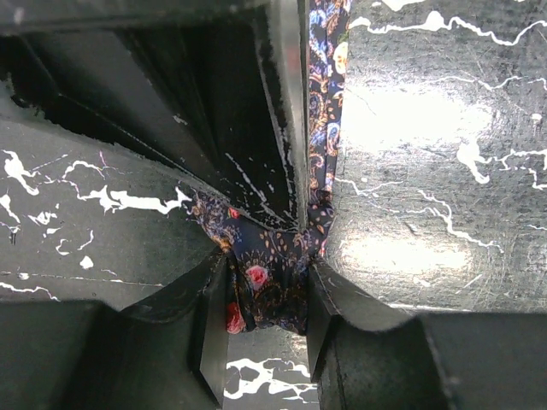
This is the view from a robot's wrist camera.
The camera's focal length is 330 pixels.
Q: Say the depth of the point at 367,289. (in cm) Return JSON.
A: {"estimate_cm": 16.3}
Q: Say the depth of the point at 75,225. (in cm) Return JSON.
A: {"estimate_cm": 16.3}
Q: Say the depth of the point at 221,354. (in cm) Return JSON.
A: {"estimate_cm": 11.1}
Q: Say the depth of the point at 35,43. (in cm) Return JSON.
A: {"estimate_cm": 6.0}
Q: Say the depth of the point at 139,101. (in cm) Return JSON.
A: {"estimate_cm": 6.8}
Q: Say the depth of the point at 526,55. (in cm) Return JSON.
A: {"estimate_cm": 13.5}
